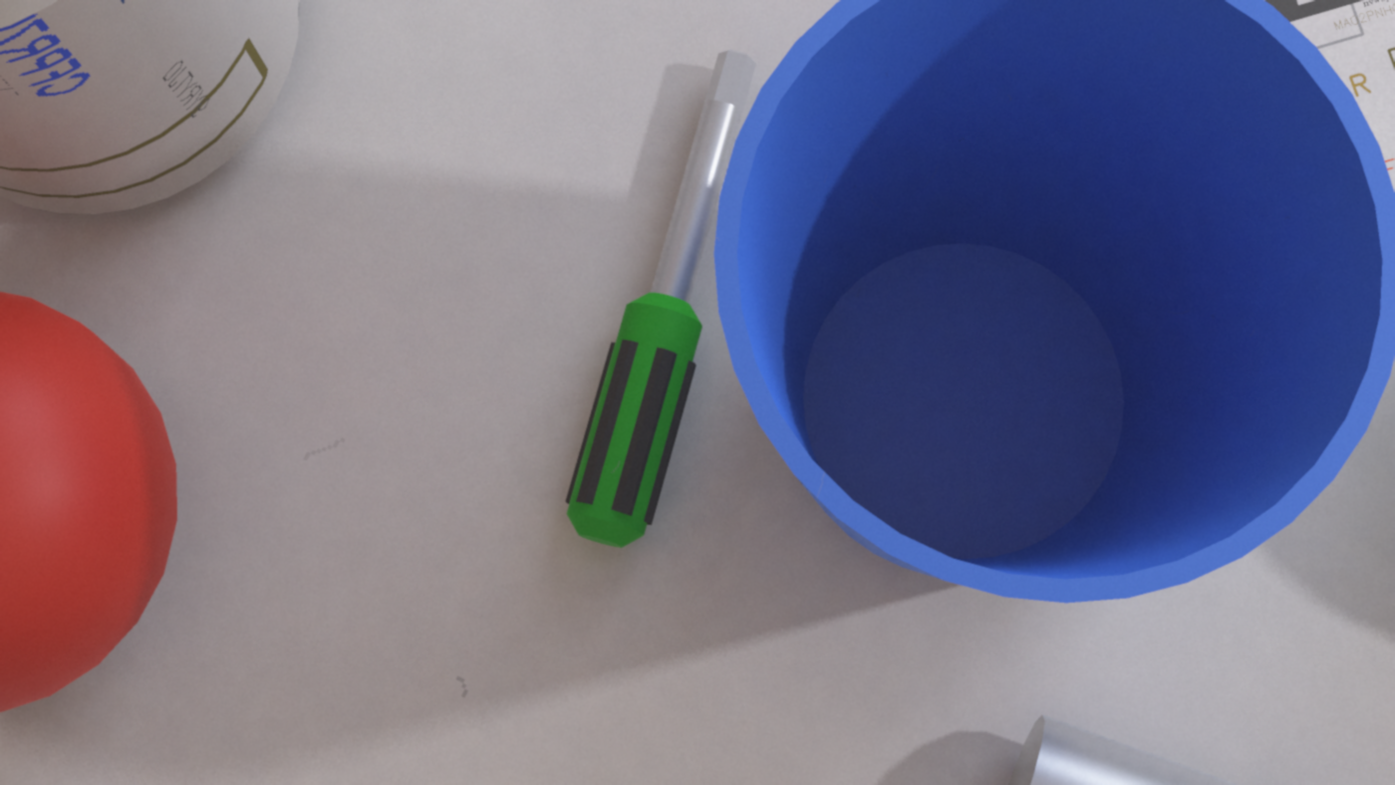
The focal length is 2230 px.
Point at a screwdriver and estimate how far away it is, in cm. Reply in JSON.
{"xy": [657, 342], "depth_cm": 38.5}
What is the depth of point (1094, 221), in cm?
37.1
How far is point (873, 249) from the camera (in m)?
0.388
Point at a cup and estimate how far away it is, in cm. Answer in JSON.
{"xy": [1058, 284], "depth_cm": 39.7}
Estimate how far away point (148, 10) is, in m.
0.331
